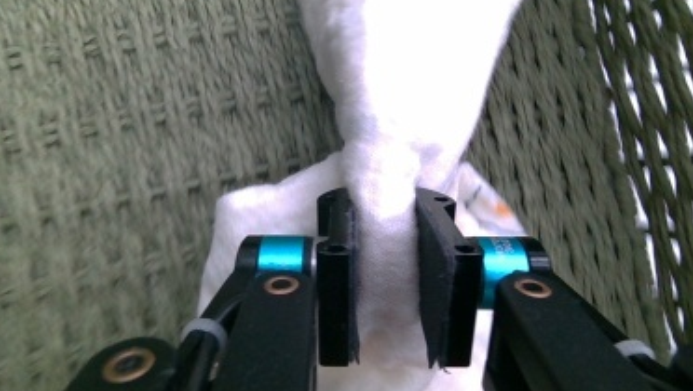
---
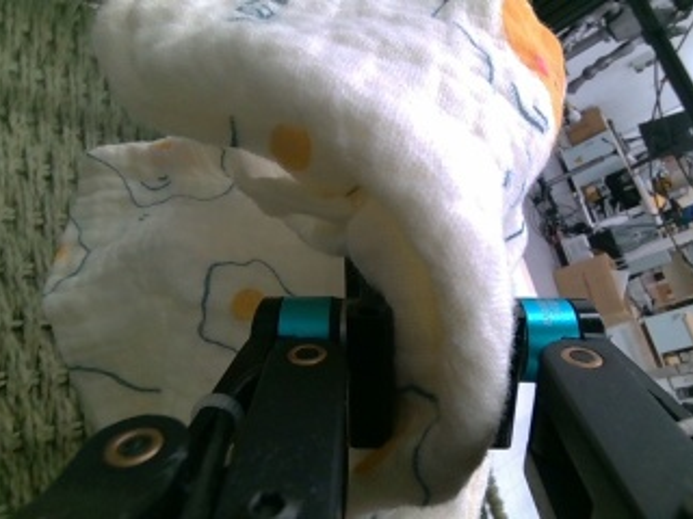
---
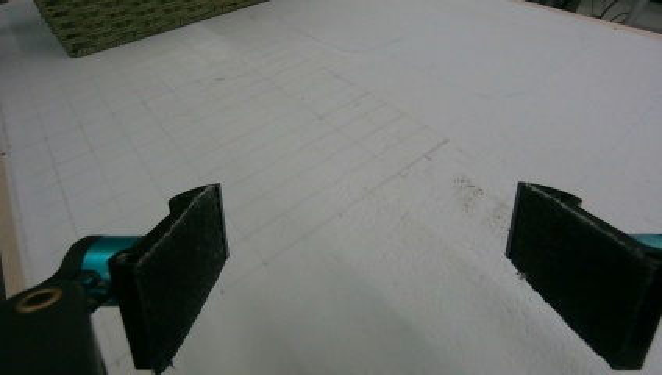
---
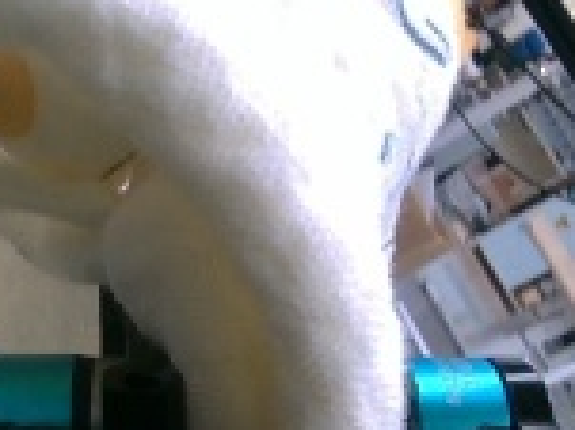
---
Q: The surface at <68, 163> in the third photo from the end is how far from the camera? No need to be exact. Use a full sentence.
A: The camera sees the surface at <68, 163> in the third photo from the end at a depth of 24 centimeters.
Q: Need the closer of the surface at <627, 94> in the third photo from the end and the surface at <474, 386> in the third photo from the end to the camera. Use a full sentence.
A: Of the surface at <627, 94> in the third photo from the end and the surface at <474, 386> in the third photo from the end, the one in front from the camera's view is the surface at <474, 386> in the third photo from the end.
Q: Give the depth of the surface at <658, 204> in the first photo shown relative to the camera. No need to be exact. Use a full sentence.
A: From the lens, the surface at <658, 204> in the first photo shown is about 15 centimeters away.
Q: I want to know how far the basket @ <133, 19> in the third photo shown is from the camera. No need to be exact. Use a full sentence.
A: Measured from the camera, the basket @ <133, 19> in the third photo shown is 36 centimeters away.
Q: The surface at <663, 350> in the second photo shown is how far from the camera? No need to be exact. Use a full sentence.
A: Relative to the camera, the surface at <663, 350> in the second photo shown sits at a depth of 389 centimeters.
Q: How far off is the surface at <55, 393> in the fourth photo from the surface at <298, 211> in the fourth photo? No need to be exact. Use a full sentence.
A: Taking depth into account, the surface at <298, 211> in the fourth photo and the surface at <55, 393> in the fourth photo are 3 centimeters apart.
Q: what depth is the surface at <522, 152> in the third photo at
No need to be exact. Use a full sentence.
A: The distance between the camera and the surface at <522, 152> in the third photo comes out to 22 centimeters.
